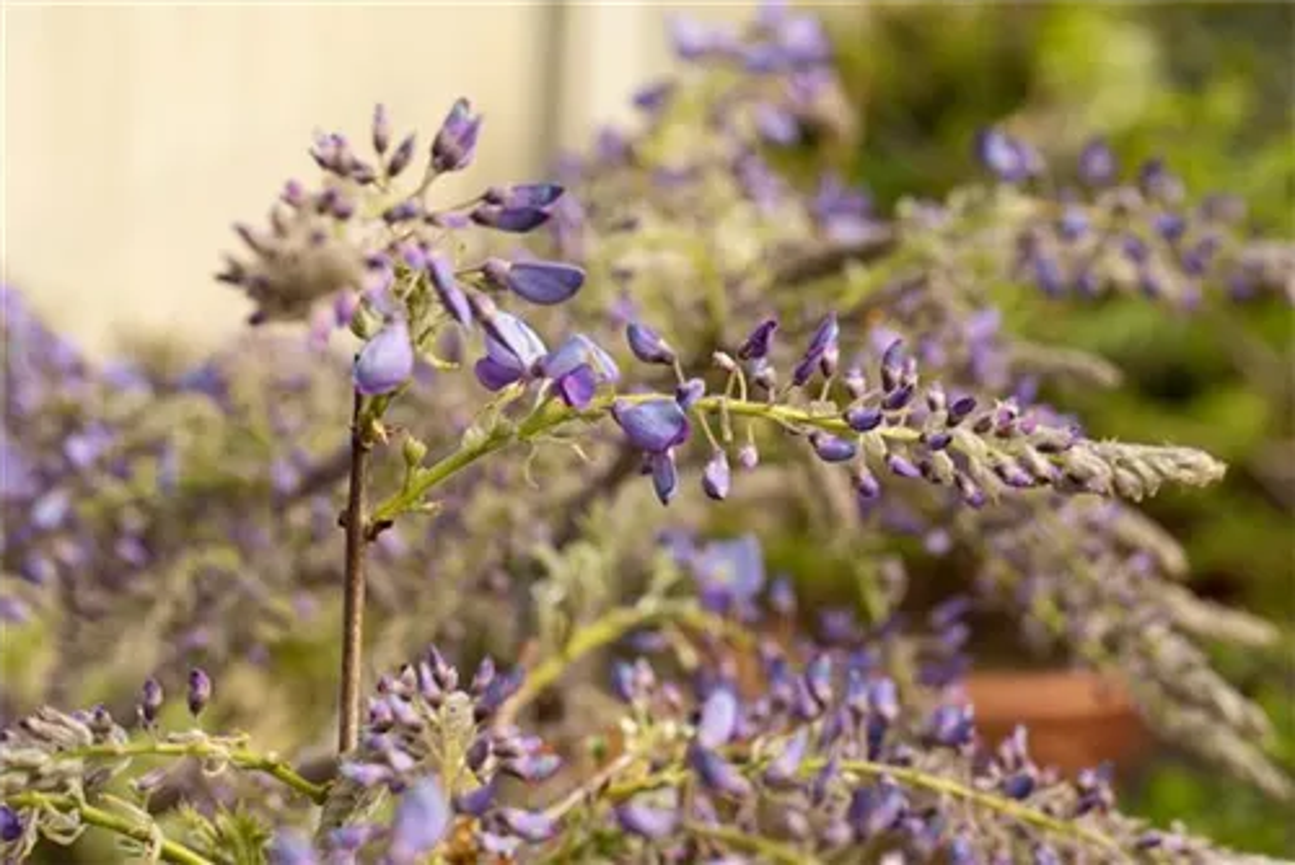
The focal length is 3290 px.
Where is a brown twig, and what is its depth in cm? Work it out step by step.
Position in the image: (353, 584)
Edges: (345, 752), (358, 394)
Span in the image = √((358 − 345)² + (752 − 394)²) = 358 px
Real span ≈ 6.3 cm
Depth = focal length × real span / span in the image = 3290 × 6.3 / 358 = 57.9 cm
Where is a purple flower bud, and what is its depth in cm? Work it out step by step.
Position in the image: (537, 280)
Edges: (483, 270), (584, 283)
Span in the image = √((584 − 483)² + (283 − 270)²) = 102 px
Real span ≈ 1.8 cm
Depth = focal length × real span / span in the image = 3290 × 1.8 / 102 = 58.1 cm
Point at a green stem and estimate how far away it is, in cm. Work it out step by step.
Position in the image: (602, 410)
Edges: (374, 514), (912, 431)
Span in the image = √((912 − 374)² + (514 − 431)²) = 544 px
Real span ≈ 9.5 cm
Depth = focal length × real span / span in the image = 3290 × 9.5 / 544 = 57.5 cm
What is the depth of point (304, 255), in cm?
56.9
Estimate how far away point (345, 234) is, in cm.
56.7
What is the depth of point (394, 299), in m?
0.567
